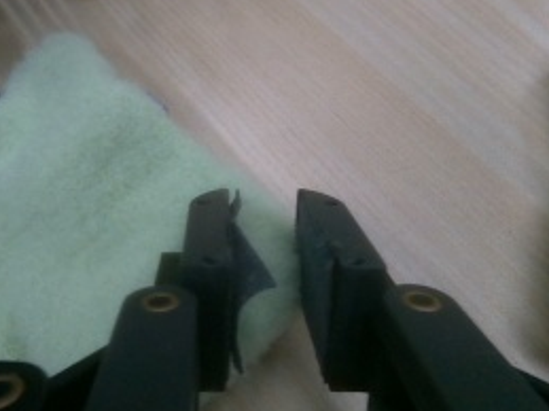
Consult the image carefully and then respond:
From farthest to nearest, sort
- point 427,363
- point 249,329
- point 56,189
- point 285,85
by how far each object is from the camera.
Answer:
point 285,85, point 56,189, point 249,329, point 427,363

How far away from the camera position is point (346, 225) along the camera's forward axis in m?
0.087

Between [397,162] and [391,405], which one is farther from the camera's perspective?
[397,162]

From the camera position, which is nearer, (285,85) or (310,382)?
(310,382)

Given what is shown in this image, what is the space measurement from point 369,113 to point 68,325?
9.9 centimetres

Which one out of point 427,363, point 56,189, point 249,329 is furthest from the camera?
point 56,189

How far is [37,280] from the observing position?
0.324ft

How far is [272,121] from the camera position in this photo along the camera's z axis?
0.453ft

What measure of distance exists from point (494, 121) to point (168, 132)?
0.091 m

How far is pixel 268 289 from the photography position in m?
0.096

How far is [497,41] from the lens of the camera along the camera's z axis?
0.147 m

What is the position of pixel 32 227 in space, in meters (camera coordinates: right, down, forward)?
(-0.065, 0.006, 0.116)

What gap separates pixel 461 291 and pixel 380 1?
95 mm

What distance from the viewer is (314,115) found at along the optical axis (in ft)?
0.455

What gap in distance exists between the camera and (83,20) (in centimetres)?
15.5

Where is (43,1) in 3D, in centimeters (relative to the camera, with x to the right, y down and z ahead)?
(-8.5, -7.6, 15.9)

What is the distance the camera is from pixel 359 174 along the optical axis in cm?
13.1

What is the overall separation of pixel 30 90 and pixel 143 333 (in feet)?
0.317

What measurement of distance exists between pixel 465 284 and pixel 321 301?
5.5cm

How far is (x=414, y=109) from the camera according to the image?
0.456 ft

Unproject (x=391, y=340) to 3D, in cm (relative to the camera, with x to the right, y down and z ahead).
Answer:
(1.6, 1.9, 6.8)
